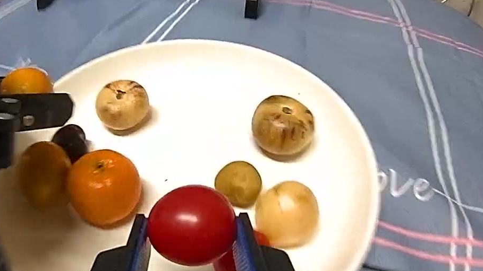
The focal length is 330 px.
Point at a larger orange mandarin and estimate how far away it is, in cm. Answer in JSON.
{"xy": [105, 186], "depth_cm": 17.7}
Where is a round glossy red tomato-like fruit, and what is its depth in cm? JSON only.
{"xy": [191, 224], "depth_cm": 10.4}
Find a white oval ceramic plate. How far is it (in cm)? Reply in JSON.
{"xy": [205, 87], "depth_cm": 27.8}
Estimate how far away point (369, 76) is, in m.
0.295
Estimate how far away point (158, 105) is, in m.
0.269
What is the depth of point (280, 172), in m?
0.221
